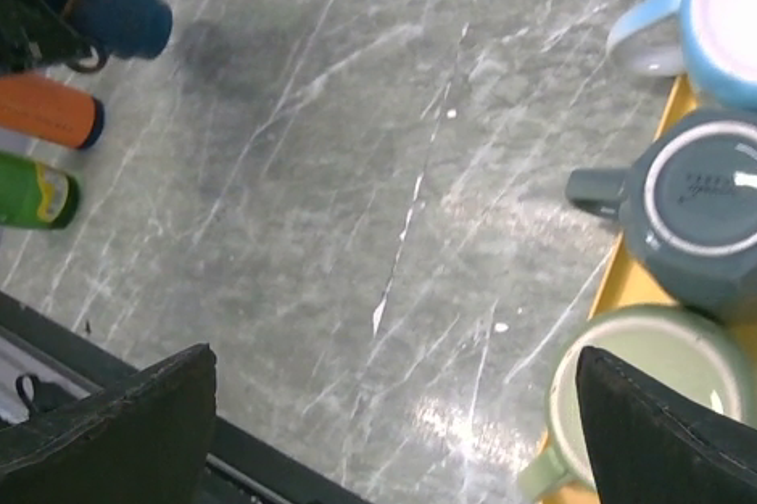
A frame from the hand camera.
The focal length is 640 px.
Query: If the camera turned away from the dark blue mug by mistake, from which edge of the view would the dark blue mug leave, right or left?
Result: Left.
Query: For the dark blue mug to come early in a sideways sweep across the picture, which side should the sweep start on, right or left?
Result: Left.
